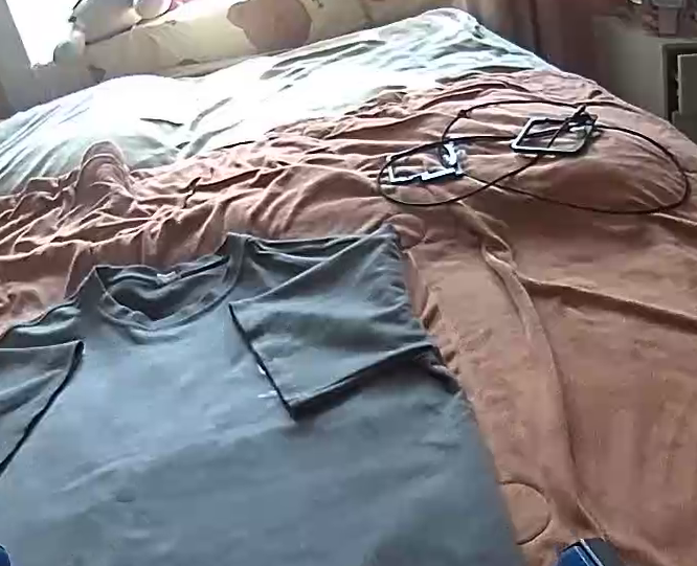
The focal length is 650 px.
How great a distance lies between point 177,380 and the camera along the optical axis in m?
0.635

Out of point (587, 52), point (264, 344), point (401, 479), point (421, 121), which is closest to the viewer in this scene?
point (401, 479)

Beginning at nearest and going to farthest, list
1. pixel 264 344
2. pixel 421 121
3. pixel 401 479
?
1. pixel 401 479
2. pixel 264 344
3. pixel 421 121

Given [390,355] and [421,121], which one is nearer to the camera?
[390,355]

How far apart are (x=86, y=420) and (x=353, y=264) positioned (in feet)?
1.088

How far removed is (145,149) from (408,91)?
1.617 ft

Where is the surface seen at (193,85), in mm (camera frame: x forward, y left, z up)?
(1514, 366, 487)

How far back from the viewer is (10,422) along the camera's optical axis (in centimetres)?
62.1

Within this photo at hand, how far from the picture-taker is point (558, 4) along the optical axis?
1.645 m

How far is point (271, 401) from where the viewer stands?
0.574 metres

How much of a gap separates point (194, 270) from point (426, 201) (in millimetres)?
298

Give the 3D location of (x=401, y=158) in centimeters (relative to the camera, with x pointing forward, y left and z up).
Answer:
(90.6, -7.5, 17.4)

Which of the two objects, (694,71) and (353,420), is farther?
(694,71)

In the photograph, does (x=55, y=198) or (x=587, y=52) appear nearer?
(x=55, y=198)

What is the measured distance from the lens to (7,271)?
0.887 metres

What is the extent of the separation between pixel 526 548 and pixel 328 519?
0.471 ft

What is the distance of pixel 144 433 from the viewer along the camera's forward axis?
0.570m

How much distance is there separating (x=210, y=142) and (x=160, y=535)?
2.834ft

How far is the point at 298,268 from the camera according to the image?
2.462ft

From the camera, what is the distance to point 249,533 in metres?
0.446

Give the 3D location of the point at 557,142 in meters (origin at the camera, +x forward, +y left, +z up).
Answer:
(0.819, -0.275, 0.187)

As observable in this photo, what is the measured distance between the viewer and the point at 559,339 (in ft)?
1.873

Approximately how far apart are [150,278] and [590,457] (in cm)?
56.1
